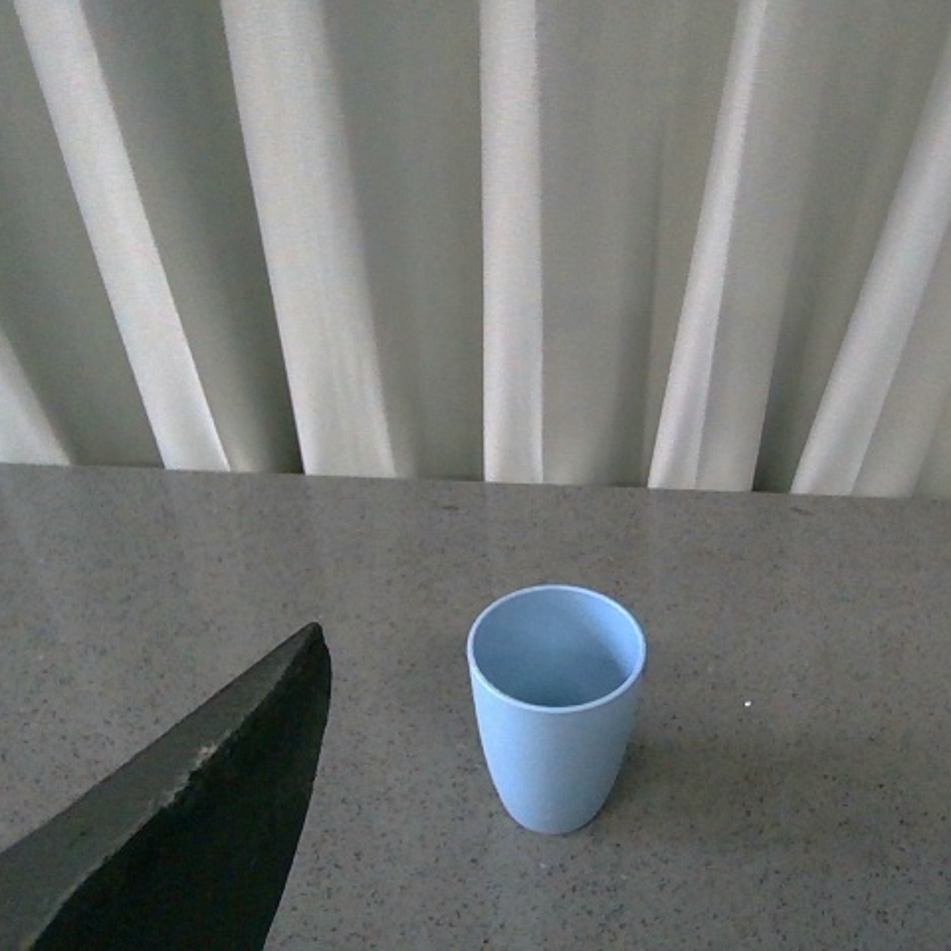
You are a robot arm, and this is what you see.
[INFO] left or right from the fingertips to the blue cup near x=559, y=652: left
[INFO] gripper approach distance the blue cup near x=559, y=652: 22 centimetres
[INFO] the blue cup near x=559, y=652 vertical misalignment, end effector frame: 20 centimetres down
